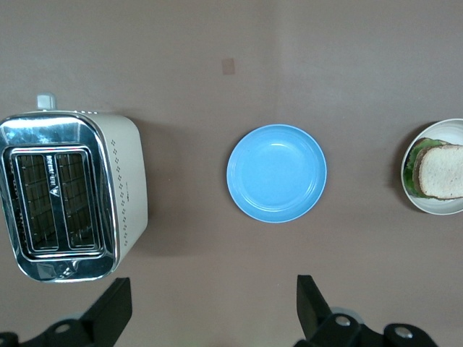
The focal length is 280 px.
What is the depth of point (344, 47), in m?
0.532
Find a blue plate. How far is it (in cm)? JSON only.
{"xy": [276, 173], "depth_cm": 56.7}
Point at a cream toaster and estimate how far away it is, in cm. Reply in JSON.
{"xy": [69, 195], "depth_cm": 39.6}
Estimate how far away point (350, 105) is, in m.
0.553
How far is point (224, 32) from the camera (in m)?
0.518
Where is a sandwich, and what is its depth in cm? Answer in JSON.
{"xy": [439, 173], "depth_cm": 52.6}
